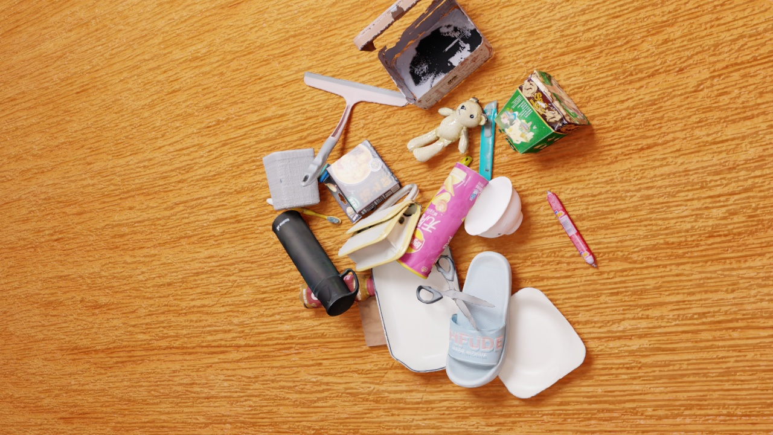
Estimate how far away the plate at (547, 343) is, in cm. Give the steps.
Edge pixels: (511, 295), (566, 375)
Real size parallel to the image plane: about 17.3 cm
Size in pixels = sqrt((566 - 511)^2 + (375 - 295)^2) = 97 px
Focal length: about 550 px
Distance from the camera = focal length * real size / size in pixels = 550 * 17.3 / 97 = 98.1 cm
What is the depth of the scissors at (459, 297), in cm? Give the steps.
Edge pixels: (416, 288), (478, 329)
Real size parallel to the image plane: about 13.2 cm
Size in pixels = sqrt((478 - 416)^2 + (329 - 288)^2) = 74 px
Distance from the camera = focal length * real size / size in pixels = 550 * 13.2 / 74 = 98.1 cm
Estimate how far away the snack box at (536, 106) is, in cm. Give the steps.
Edge pixels: (507, 141), (566, 92)
Real size parallel to the image plane: about 13.1 cm
Size in pixels = sqrt((566 - 507)^2 + (141 - 92)^2) = 77 px
Distance from the camera = focal length * real size / size in pixels = 550 * 13.1 / 77 = 93.6 cm
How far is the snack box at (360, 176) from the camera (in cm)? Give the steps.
Edge pixels: (336, 200), (385, 163)
Real size parallel to the image plane: about 12.2 cm
Size in pixels = sqrt((385 - 336)^2 + (200 - 163)^2) = 61 px
Distance from the camera = focal length * real size / size in pixels = 550 * 12.2 / 61 = 110.0 cm
